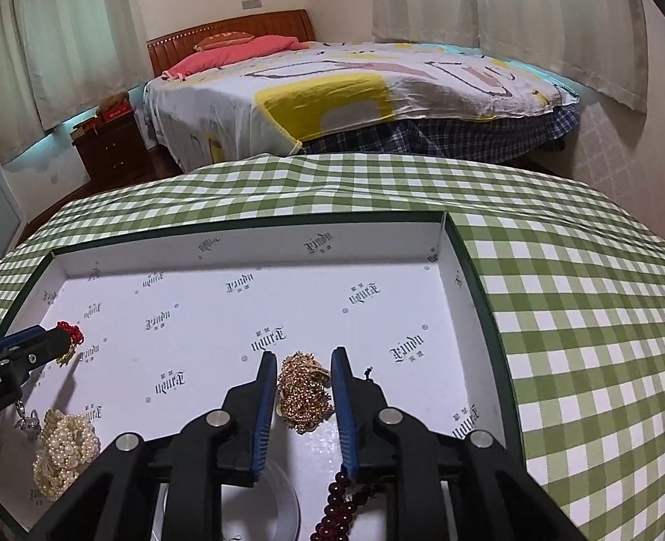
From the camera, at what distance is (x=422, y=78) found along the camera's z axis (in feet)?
1.51

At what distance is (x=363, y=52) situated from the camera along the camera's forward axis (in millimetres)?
898

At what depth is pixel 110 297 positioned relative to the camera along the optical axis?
0.18 m

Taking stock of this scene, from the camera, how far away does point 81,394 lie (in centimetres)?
12.5

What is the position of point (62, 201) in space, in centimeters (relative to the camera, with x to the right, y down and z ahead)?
(-208.2, -59.0, 160.0)

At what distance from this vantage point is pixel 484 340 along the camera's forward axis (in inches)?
4.51

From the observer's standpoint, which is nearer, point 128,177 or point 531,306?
point 531,306

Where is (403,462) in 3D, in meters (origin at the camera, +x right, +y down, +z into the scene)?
(0.018, 0.044, 0.059)

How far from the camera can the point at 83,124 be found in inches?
49.24

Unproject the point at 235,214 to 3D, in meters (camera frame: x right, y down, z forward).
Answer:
(-0.076, -0.045, 0.227)

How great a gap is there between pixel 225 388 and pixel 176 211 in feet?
0.61

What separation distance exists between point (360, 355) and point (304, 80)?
41.9 cm

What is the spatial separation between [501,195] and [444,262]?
0.18 meters

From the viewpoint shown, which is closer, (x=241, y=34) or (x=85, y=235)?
(x=85, y=235)

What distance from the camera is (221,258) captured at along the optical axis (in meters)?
0.19

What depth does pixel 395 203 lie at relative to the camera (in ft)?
0.72

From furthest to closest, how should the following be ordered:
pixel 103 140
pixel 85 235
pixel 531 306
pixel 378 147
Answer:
1. pixel 103 140
2. pixel 378 147
3. pixel 85 235
4. pixel 531 306

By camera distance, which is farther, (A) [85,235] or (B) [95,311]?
(A) [85,235]

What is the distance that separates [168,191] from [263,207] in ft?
0.51

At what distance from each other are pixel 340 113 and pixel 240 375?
0.39 meters

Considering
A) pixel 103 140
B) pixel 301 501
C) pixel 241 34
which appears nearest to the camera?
pixel 301 501

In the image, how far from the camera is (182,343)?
0.15 metres

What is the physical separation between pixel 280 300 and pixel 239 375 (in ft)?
0.17
